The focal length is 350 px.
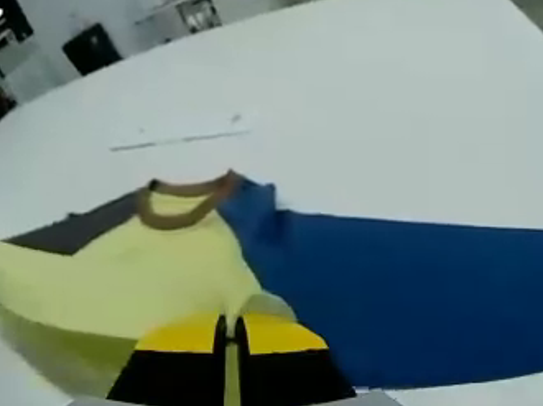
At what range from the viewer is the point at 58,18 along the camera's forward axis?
246.2 centimetres

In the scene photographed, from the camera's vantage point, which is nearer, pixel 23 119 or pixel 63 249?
pixel 63 249

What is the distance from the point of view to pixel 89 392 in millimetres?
232

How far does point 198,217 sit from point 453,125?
277mm

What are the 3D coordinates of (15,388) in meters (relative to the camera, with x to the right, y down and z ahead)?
(-0.247, 0.201, 0.246)

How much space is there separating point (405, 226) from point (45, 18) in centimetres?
360.5

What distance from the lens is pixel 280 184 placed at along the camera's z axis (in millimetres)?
350

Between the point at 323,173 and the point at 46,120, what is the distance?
1.047 m

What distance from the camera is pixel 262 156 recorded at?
1.295 feet

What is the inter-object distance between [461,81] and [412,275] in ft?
0.889

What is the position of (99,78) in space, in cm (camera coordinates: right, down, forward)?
(-62.6, -45.1, 110.7)

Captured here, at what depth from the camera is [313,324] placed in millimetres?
230

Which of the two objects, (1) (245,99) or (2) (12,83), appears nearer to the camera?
(1) (245,99)

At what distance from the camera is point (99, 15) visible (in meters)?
2.439

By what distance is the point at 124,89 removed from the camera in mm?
846

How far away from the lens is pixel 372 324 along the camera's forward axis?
0.215 m

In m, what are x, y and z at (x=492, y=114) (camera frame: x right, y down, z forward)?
(0.235, -0.084, 0.305)

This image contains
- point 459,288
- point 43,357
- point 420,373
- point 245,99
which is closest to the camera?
point 420,373

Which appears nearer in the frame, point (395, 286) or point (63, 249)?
point (395, 286)

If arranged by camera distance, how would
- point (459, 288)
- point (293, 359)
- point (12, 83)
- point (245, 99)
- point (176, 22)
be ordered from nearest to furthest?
point (293, 359) < point (459, 288) < point (245, 99) < point (12, 83) < point (176, 22)

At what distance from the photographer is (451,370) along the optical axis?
0.568 ft

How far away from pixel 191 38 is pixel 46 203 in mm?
733

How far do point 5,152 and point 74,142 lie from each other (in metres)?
0.522
